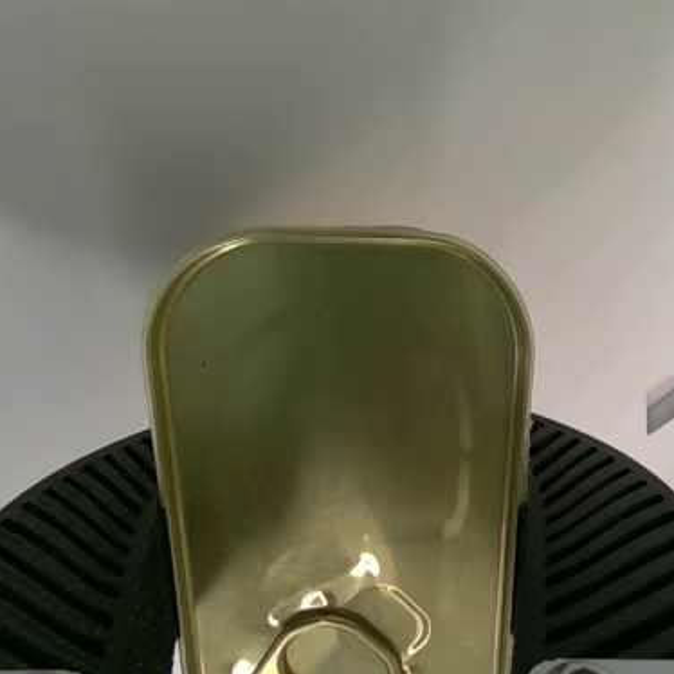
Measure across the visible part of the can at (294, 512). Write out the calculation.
True size ≈ 5.3 cm
Edges: (166, 512), (516, 512)
Apparent size = 516 − 166 = 350 px
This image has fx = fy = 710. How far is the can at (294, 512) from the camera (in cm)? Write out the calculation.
Distance = focal length × true size / apparent size = 710 × 5.3 / 350 = 10.8 cm
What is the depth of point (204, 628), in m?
0.11
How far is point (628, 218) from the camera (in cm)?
21.8
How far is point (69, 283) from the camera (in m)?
0.14
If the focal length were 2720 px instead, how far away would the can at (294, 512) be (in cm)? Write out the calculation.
Distance = focal length × true size / apparent size = 2720 × 5.3 / 350 = 41.2 cm
